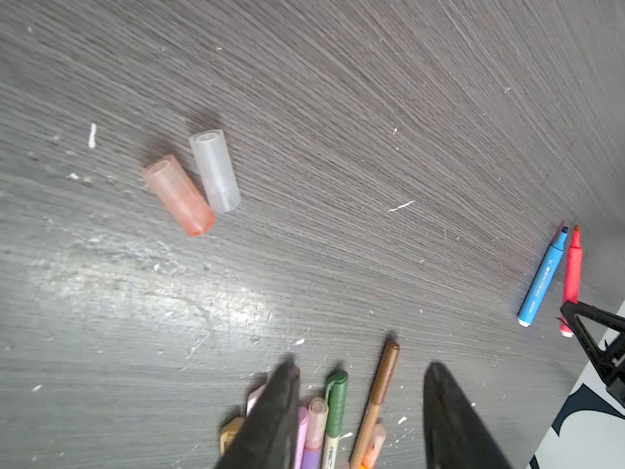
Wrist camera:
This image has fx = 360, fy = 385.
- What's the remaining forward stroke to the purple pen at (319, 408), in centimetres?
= 11.3
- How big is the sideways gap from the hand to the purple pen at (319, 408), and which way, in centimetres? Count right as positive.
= -2.8
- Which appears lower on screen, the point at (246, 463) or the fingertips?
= the point at (246, 463)
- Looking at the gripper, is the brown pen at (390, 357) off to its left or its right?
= right
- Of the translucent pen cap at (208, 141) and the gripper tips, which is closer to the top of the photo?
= the translucent pen cap at (208, 141)
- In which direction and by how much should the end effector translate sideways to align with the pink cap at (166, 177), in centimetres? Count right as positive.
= -8.5
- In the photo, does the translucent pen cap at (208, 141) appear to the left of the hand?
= yes
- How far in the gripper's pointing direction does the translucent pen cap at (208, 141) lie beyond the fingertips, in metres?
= 0.093
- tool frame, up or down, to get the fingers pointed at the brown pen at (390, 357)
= down
